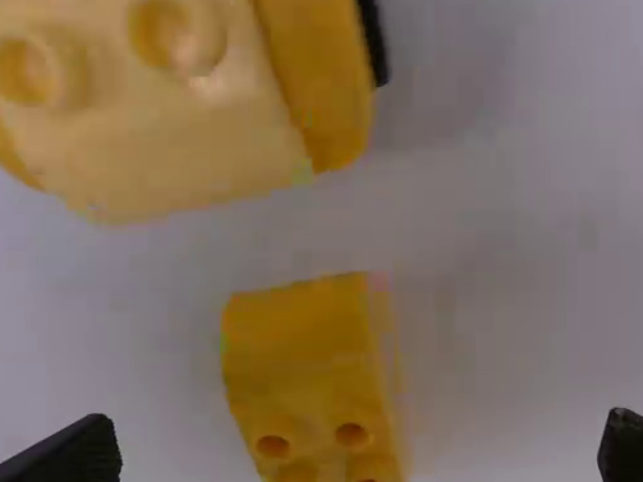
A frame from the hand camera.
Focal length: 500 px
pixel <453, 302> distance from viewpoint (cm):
11.3
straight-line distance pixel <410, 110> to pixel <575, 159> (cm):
3.5
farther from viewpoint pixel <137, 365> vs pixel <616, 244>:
pixel <137, 365>
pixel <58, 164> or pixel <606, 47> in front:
pixel <58, 164>
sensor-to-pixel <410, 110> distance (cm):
9.7
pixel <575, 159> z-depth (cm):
9.7
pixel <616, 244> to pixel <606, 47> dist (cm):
4.1
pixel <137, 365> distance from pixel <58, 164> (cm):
7.3
